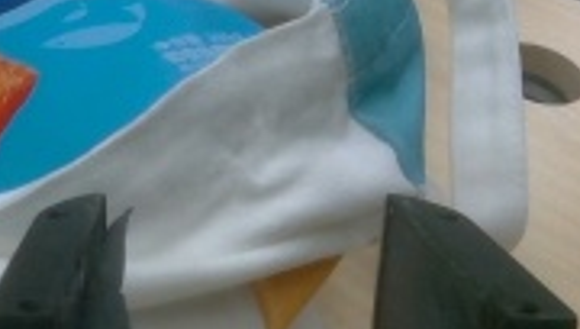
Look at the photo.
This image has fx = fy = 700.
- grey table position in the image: can't see any grey table
- pixel of the table: <555, 69>
- point <159, 27> camera distance: 219 millimetres
